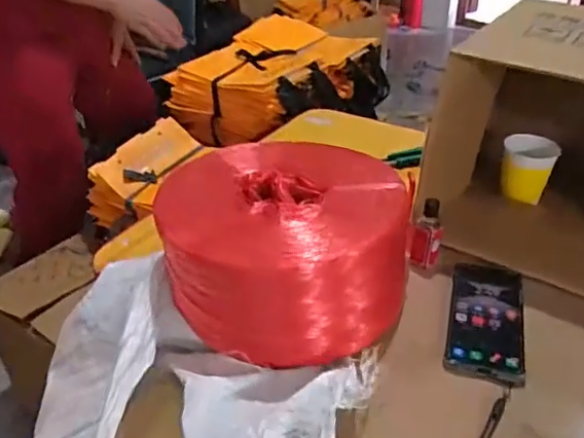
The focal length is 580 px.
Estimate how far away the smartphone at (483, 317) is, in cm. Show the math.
Edges: (486, 266), (487, 381)
True span across the view ~ 12.0 cm
Apparent span = sqrt((487 - 486)**2 + (381 - 266)**2) = 115 px
Depth = focal length * true span / apparent span = 580 * 12.0 / 115 = 60.5 cm
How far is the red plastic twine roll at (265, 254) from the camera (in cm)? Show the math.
Edges: (155, 223), (409, 223)
True span across the view ~ 27.9 cm
Apparent span = 409 - 155 = 254 px
Depth = focal length * true span / apparent span = 580 * 27.9 / 254 = 63.7 cm
